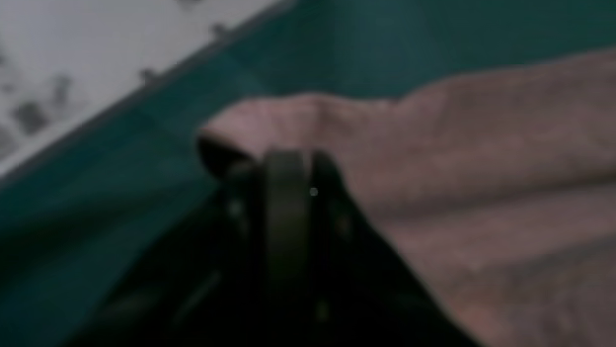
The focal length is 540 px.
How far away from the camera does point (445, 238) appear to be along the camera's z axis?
0.149 meters

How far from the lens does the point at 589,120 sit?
150 mm

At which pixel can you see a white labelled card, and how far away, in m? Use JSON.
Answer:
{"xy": [64, 42], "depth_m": 0.141}

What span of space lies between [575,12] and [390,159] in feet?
0.233

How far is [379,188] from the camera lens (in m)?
0.144

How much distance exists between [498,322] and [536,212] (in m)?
0.035

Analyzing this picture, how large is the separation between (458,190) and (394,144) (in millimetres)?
22

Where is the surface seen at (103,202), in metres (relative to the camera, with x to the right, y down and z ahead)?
(-0.065, 0.009, 0.167)

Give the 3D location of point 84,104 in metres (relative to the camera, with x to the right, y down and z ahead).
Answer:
(-0.060, -0.018, 0.144)

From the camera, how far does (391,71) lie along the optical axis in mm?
164

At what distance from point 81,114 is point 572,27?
5.52 inches

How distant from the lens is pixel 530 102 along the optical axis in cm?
14.9

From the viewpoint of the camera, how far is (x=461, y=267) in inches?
5.89

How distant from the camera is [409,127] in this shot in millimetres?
145

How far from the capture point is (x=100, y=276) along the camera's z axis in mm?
170
